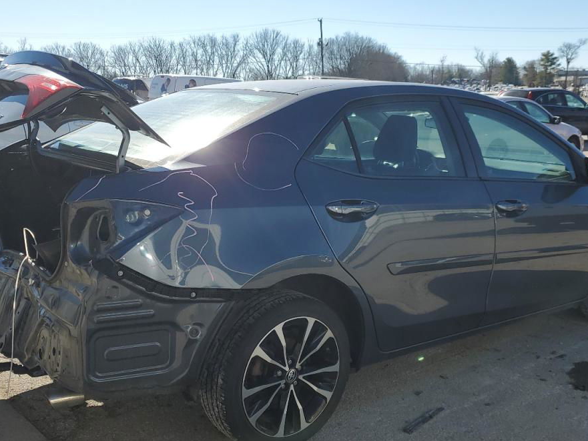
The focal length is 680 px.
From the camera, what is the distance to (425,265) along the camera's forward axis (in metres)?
3.54

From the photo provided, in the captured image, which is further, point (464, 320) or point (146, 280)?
point (464, 320)

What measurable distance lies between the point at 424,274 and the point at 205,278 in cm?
127

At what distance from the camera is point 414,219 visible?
3.46 m

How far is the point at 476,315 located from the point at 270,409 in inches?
57.0

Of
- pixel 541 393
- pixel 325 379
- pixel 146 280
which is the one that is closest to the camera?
pixel 146 280

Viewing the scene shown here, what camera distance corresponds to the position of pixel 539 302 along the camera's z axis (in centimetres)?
427

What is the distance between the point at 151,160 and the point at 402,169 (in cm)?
132

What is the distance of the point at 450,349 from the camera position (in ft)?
14.8

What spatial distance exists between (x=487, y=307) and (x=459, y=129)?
1039mm

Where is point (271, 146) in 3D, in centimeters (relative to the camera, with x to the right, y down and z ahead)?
(-10, -34, 314)

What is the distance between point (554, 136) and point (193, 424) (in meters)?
2.92

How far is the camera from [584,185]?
14.7ft

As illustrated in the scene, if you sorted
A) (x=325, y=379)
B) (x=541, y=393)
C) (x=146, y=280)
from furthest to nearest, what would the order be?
(x=541, y=393)
(x=325, y=379)
(x=146, y=280)

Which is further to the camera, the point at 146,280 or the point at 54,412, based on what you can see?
the point at 54,412

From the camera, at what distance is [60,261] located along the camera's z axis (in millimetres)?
2876

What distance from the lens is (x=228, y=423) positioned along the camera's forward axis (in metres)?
2.95

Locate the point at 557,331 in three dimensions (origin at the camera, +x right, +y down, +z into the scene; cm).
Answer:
(190, 80, 485)

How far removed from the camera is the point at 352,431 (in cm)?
339

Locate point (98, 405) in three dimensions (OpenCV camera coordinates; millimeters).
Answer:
(-1050, 993, 3653)

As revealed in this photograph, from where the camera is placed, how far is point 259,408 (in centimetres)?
303

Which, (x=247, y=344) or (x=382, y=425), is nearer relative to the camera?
(x=247, y=344)

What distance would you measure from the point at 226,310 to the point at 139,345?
39cm
